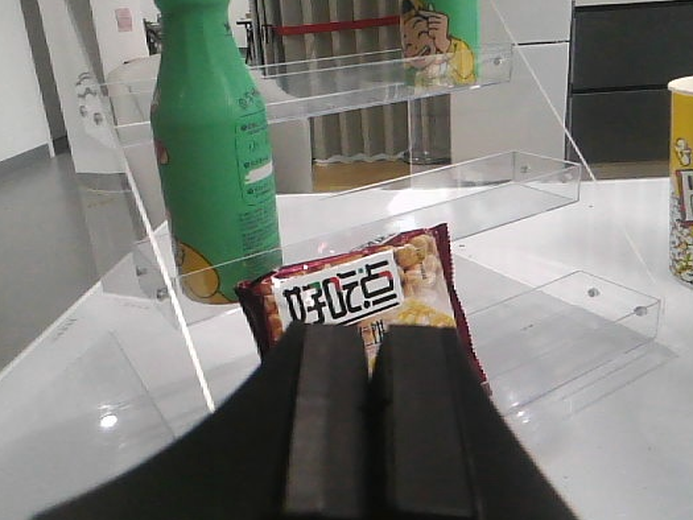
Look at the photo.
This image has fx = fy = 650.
- Tell me how far into the scene the surface at (x=630, y=338) sits, measured from the camera. Tell me briefly.
- Roughly 0.512 m.
- If you measured from the camera, how much farther would the surface at (x=78, y=32) be than the surface at (x=281, y=440)? Tell me briefly.
- Just about 0.363 m.
- How far off is the surface at (x=170, y=264) from whoever took this picture? Answer in a sentence.
- It's roughly 0.414 m from the lens.
- What's the camera's distance to the surface at (x=342, y=345)? Answer in a sentence.
- It's roughly 0.110 m from the lens.
- The surface at (x=625, y=420): less than 0.3 m from camera? Write 1 for yes and 0 for no.
- 0
- The surface at (x=87, y=95) — depth? Answer in a sentence.
- The surface at (x=87, y=95) sits about 0.452 m away.
